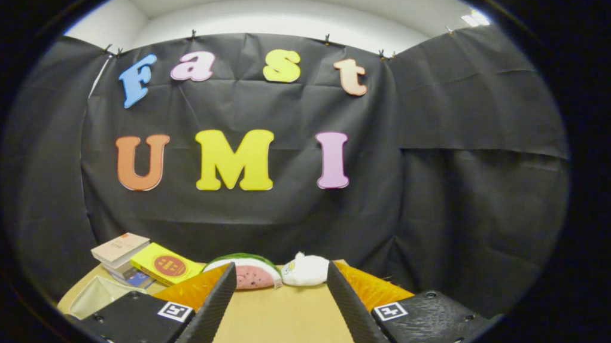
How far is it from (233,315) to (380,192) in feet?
3.123

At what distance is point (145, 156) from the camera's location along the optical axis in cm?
69.1

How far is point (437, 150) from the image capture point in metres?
0.795

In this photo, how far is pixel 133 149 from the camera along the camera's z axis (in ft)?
2.184

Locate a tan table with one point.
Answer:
(282,333)

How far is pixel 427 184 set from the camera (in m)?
0.847

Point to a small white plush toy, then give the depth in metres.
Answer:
(306, 269), 0.588 metres

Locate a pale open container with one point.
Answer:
(99,297)

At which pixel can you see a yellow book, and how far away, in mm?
(165,264), 484 mm

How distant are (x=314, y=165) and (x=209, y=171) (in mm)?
486

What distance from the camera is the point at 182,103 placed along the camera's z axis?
0.733 metres

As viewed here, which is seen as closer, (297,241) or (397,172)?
(297,241)

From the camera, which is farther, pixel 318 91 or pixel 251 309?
pixel 318 91

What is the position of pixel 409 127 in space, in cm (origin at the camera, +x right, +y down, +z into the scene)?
(60.2, -29.4, 96.5)

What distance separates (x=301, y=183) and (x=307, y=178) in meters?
0.040

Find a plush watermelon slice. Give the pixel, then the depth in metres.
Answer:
[252, 272], 0.543 metres

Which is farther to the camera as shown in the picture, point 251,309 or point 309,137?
point 309,137

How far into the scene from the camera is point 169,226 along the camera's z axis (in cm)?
71.6

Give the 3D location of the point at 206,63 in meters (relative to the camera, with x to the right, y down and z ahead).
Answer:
(-0.491, -0.656, 0.744)

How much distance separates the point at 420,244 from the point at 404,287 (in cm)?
31.5

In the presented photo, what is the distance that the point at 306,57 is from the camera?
89.5cm

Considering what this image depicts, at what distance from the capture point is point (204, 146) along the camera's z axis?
30.61 inches
